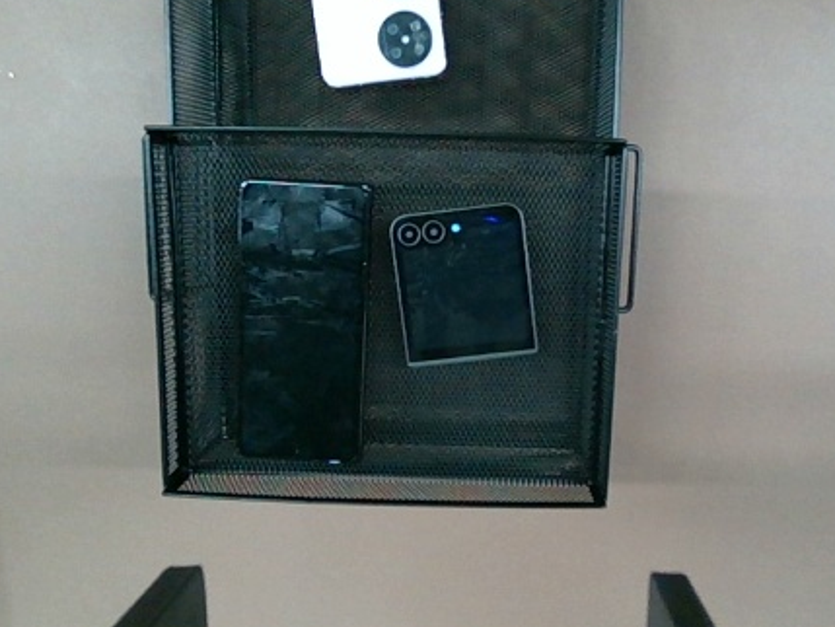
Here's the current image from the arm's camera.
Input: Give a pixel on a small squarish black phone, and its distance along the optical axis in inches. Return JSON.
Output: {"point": [462, 281], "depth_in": 15.9}
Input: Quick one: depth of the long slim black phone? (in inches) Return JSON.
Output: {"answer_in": 16.1}
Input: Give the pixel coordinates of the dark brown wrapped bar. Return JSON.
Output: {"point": null}
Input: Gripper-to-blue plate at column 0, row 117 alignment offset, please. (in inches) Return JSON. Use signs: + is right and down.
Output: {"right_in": null, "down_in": null}
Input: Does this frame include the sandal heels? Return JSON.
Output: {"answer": false}
